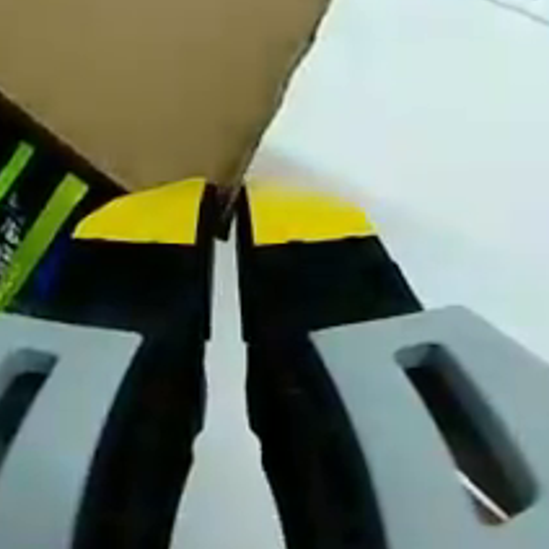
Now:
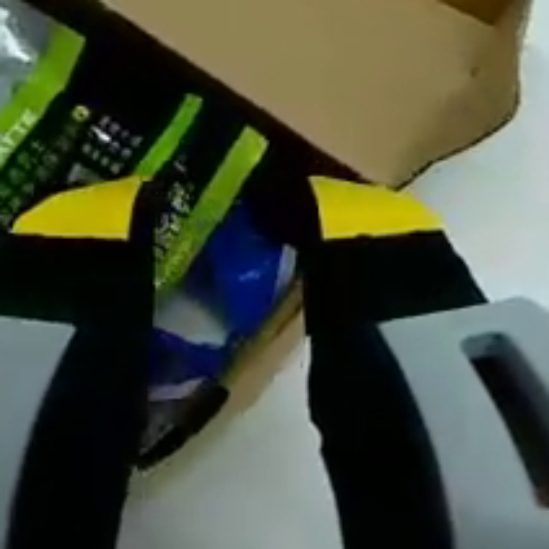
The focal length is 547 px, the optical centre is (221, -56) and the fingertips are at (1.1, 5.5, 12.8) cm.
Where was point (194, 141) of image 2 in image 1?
[25, 182]
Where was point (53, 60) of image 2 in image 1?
out of view
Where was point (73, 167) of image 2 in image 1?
out of view
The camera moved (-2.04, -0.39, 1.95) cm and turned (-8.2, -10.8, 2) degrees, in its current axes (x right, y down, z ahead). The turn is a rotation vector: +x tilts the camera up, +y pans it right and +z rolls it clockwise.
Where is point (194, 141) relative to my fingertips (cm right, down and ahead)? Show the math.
Match in image 1: (25, 182)
Lens distortion: too large to triangulate
Estimated depth ≈ 15.2 cm
Right of the camera ≈ -0.8 cm
Down from the camera ≈ 5.8 cm
From the fingertips = (right, down, depth) - fingertips = (-0.8, 5.8, 15.2) - (1.1, 5.5, 12.8) = (-1.9, 0.3, 2.4) cm
Between the fingers? no
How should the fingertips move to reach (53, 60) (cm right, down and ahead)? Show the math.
Match in image 1: out of view, so can't triangulate
Estimated depth ≈ 19.1 cm
Right of the camera ≈ -6.2 cm
Down from the camera ≈ 4.3 cm
From the fingertips = (right, down, depth) - fingertips = (-6.2, 4.3, 19.1) - (1.1, 5.5, 12.8) = (-7.3, -1.2, 6.3) cm
Between the fingers? no
